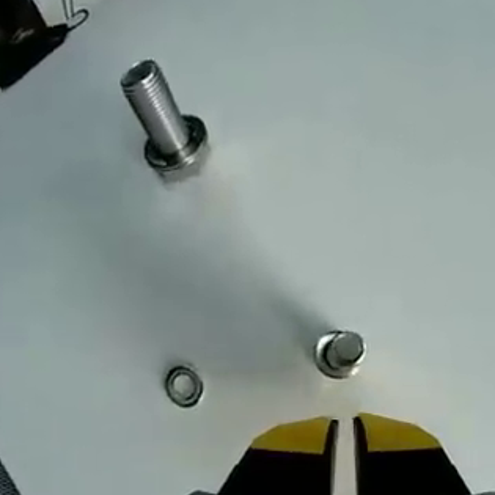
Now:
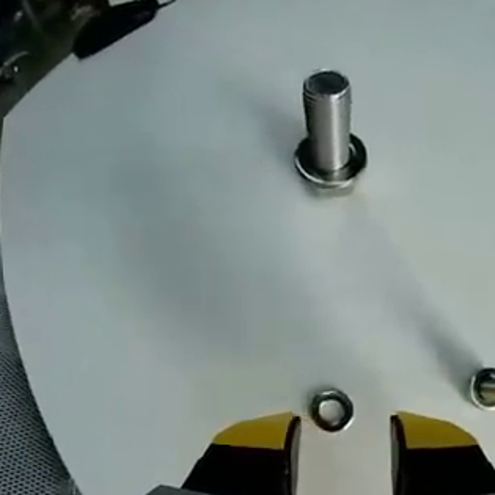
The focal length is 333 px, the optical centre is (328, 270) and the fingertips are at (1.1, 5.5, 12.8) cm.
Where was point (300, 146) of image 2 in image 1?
[149, 136]
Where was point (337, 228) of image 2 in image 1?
[188, 207]
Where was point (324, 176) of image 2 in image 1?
[169, 159]
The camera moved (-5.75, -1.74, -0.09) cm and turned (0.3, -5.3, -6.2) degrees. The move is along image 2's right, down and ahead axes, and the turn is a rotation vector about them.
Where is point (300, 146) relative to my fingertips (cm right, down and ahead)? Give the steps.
In image 1: (149, 136)
Lens distortion: too large to triangulate
Depth ≈ 15.8 cm
Right of the camera ≈ -1.4 cm
Down from the camera ≈ -6.2 cm
From the fingertips = (right, down, depth) − fingertips = (-1.4, -6.2, 15.8) − (1.1, 5.5, 12.8) = (-2.5, -11.7, 3.0) cm
Between the fingers? no
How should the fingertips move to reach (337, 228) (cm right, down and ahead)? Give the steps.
In image 1: (188, 207)
Lens distortion: too large to triangulate
Depth ≈ 16.5 cm
Right of the camera = (x − centre x) × depth ÷ focal length = (337 − 328) × 16.5 ÷ 333 = 0.4 cm
Down from the camera = (y − centre y) × depth ÷ focal length = (228 − 270) × 16.5 ÷ 333 = -2.1 cm
From the fingertips = (right, down, depth) − fingertips = (0.4, -2.1, 16.5) − (1.1, 5.5, 12.8) = (-0.7, -7.6, 3.7) cm
Between the fingers? no
